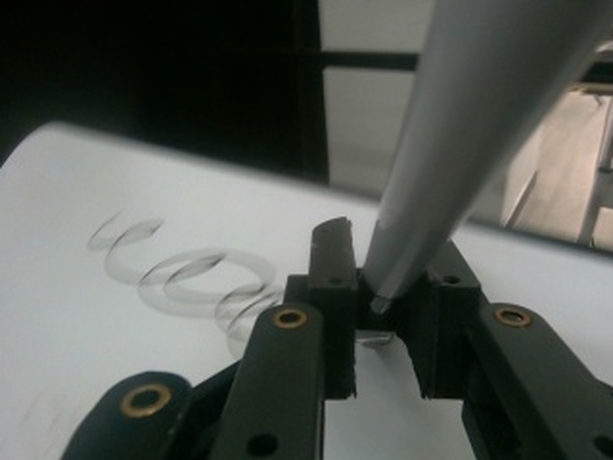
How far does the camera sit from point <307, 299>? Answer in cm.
Approximately 7.8 cm

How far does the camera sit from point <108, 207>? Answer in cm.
Approximately 20.2 cm

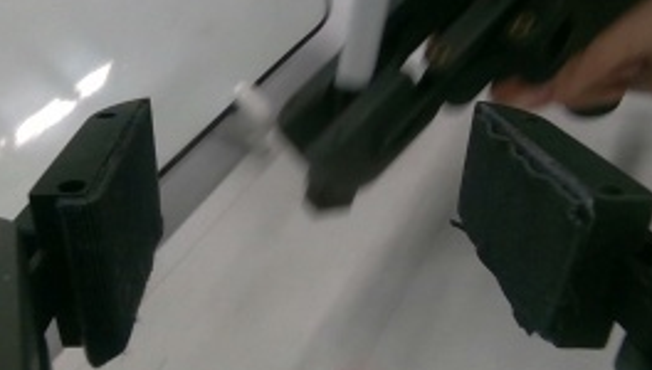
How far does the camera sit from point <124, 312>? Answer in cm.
Approximately 8.1 cm

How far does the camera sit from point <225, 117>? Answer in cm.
Approximately 26.2 cm

